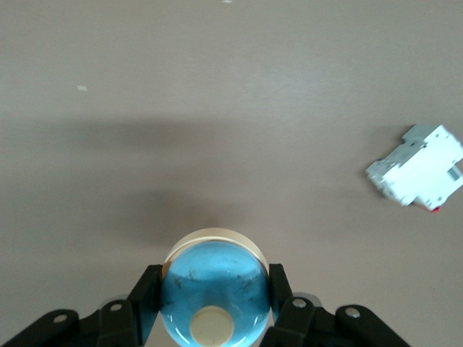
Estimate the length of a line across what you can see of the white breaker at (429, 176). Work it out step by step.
Real size: about 7.0 cm
Endpoints: (399, 145), (449, 196)
Apparent size = sqrt((449 - 399)^2 + (196 - 145)^2) = 71 px
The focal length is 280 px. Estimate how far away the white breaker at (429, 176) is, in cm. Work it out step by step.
Depth = focal length * real size / apparent size = 280 * 7.0 / 71 = 27.6 cm
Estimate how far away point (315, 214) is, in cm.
31.8
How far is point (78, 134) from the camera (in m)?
0.29
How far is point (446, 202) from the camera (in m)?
0.32
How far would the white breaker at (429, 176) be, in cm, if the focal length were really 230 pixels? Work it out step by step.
Depth = focal length * real size / apparent size = 230 * 7.0 / 71 = 22.7 cm
